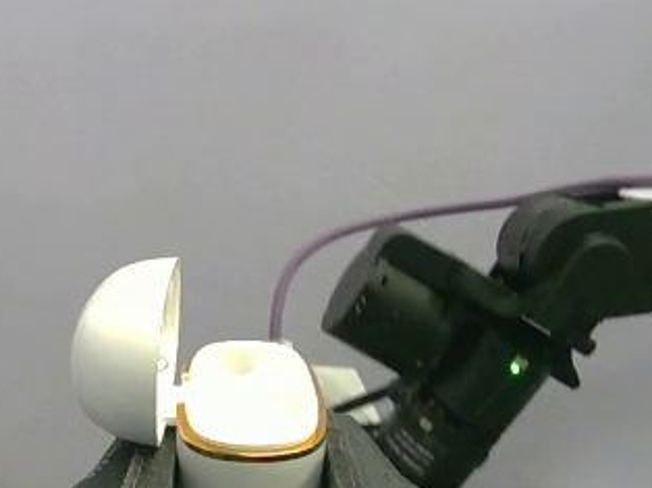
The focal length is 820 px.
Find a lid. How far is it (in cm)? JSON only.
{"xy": [127, 335], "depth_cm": 11.7}
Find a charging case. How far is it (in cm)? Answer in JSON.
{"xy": [248, 410], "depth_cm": 12.1}
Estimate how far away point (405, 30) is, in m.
0.739
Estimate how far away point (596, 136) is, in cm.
72.4
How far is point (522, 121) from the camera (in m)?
0.735
